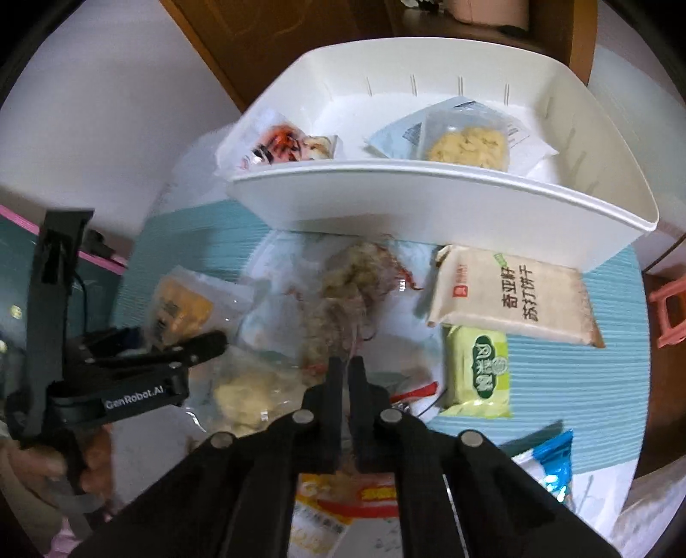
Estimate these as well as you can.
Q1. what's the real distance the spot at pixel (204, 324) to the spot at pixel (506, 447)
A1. Around 21.7 centimetres

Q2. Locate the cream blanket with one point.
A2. Cream blanket not visible

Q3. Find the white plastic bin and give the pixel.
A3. (429, 193)

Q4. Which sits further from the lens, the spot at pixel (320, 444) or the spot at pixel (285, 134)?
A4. The spot at pixel (285, 134)

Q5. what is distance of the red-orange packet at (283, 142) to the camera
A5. Around 16.6 centimetres

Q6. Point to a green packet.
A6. (480, 369)

